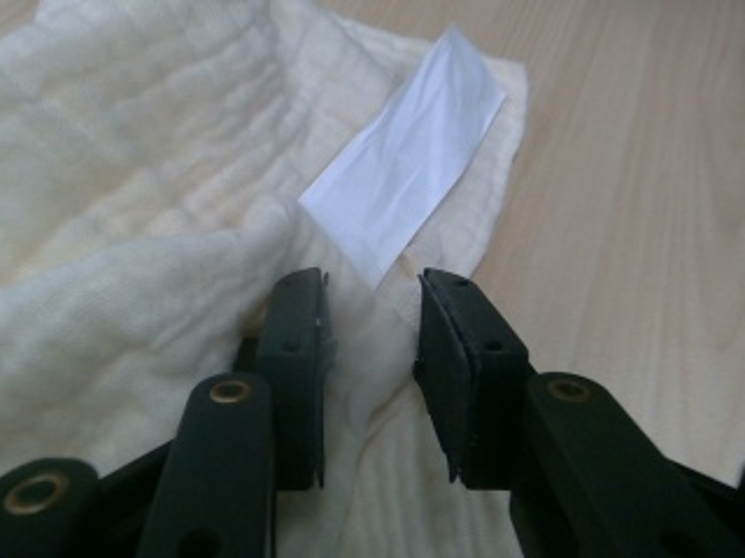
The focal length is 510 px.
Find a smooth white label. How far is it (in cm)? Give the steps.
Pixel: (406, 152)
Edges: (374, 123), (449, 189)
Size in the image = sqrt((449 - 374)**2 + (189 - 123)**2) = 100 px
Real size ~ 2.9 cm
Distance from the camera = focal length * real size / size in the image = 510 * 2.9 / 100 = 14.8 cm
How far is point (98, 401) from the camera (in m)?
0.085
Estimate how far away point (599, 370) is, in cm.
13.2
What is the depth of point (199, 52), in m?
0.116
